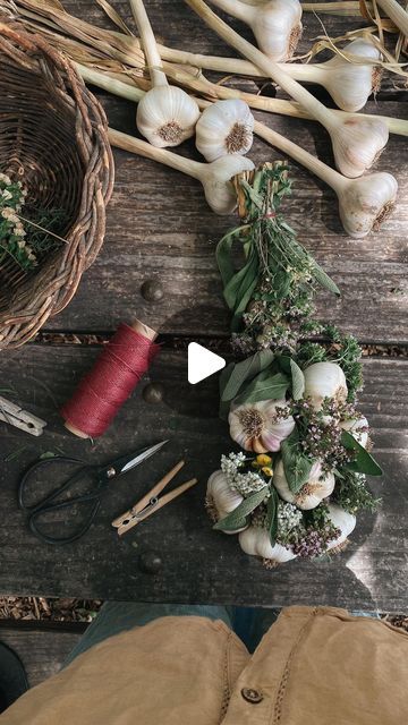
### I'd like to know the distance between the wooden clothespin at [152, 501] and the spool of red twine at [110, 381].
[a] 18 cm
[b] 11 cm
[b] 11 cm

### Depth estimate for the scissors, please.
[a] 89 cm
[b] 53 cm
[a] 89 cm

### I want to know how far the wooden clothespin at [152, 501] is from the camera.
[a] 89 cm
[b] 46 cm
[a] 89 cm

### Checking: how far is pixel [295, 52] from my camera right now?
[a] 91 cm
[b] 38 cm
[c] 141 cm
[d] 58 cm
[a] 91 cm

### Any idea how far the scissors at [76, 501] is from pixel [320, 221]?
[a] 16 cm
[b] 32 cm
[b] 32 cm

